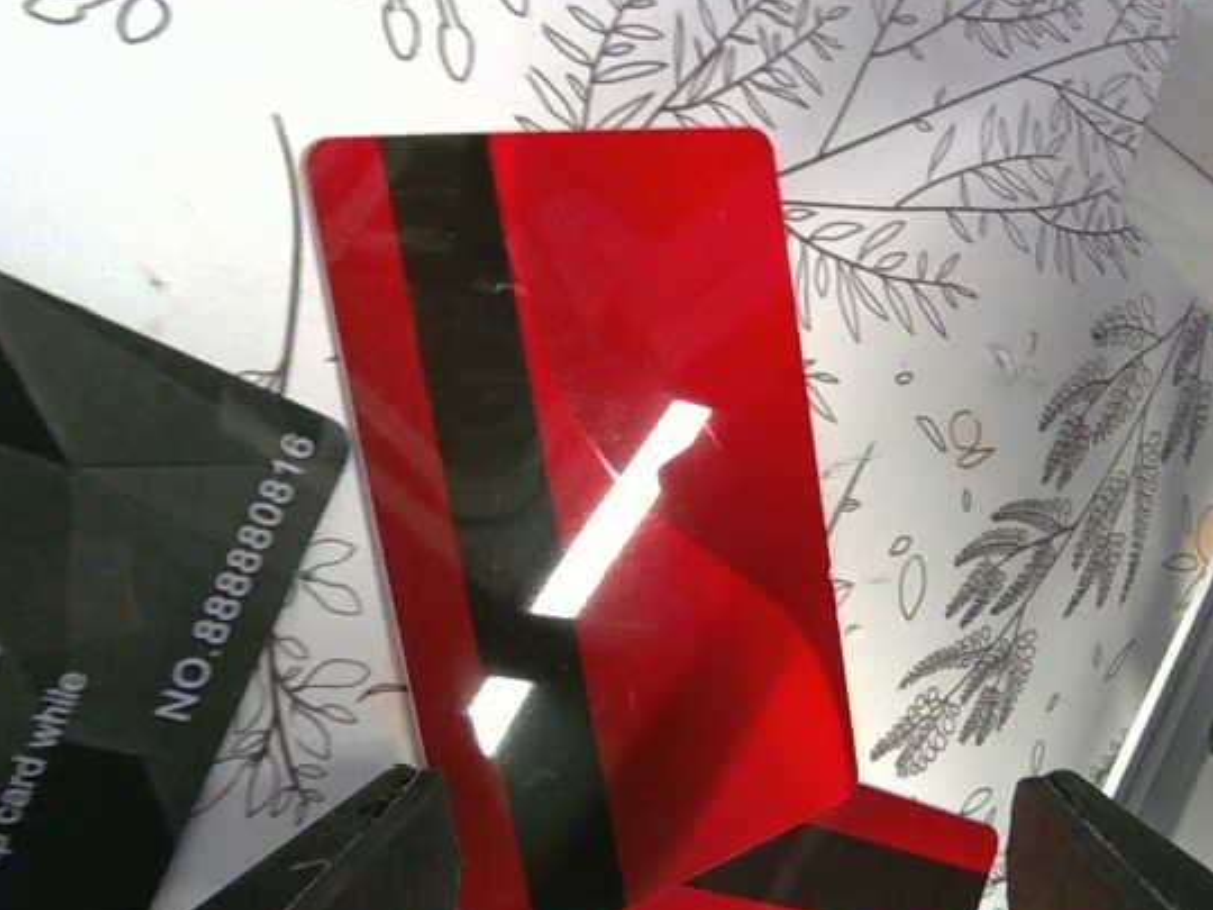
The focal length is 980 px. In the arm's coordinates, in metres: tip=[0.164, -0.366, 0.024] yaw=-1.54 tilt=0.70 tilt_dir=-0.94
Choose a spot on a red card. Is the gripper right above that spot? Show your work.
Red card: at (562, 279)
Going straight down, the gripper lands at: (642, 769)
Offset right in the picture ≈ -0.008 m
Offset up in the picture ≈ 0.054 m
Picture right, in the arm's axes = (cos(yaw), sin(yaw)) = (cos(-1.54), sin(-1.54)) = (0.031, -1.000)
Picture up, in the arm's axes = (-sin(yaw), cos(yaw)) = (1.000, 0.031)
Move = offset right × picture right + offset up × picture up = -0.008 × (0.031, -1.000) + 0.054 × (1.000, 0.031) = (0.054, 0.010) m
New position = tip + move = (0.164, -0.366) + (0.054, 0.010) = (0.218, -0.356) m
Distance to move = √(0.054² + 0.010²) = 0.055 m
Lined up (within 0.02 m)? 0.055 ≥ 0.02, so no
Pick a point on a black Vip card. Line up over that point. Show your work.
Black Vip card: at (48, 493)
Going straight down, the gripper lands at: (642, 769)
Offset right in the picture ≈ -0.054 m
Offset up in the picture ≈ 0.035 m
Picture right, in the arm's axes = (cos(yaw), sin(yaw)) = (cos(-1.54), sin(-1.54)) = (0.031, -1.000)
Picture up, in the arm's axes = (-sin(yaw), cos(yaw)) = (1.000, 0.031)
Move = offset right × picture right + offset up × picture up = -0.054 × (0.031, -1.000) + 0.035 × (1.000, 0.031) = (0.033, 0.055) m
New position = tip + move = (0.164, -0.366) + (0.033, 0.055) = (0.197, -0.311) m
Distance to move = √(0.033² + 0.055²) = 0.064 m
Lined up before moving (within 0.02 m)? 0.064 ≥ 0.02, so no
